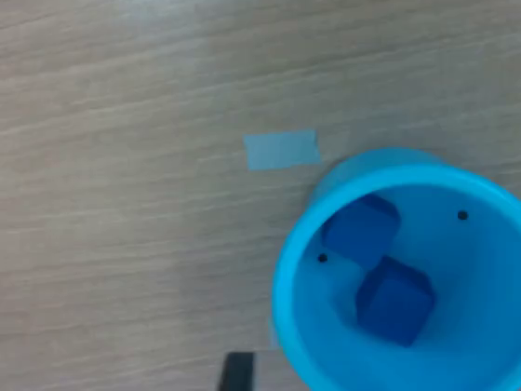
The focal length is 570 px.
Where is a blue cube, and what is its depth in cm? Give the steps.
Location: (395, 298)
Edges: (377, 335), (411, 268)
Apparent size = √((411 − 377)² + (335 − 268)²) = 75 px
True size ≈ 3.5 cm
Depth = focal length × true size / apparent size = 570 × 3.5 / 75 = 26.6 cm
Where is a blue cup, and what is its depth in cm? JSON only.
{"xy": [487, 255], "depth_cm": 24.5}
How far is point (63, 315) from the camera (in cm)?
28.7
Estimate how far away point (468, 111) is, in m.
0.255
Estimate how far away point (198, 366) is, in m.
0.292
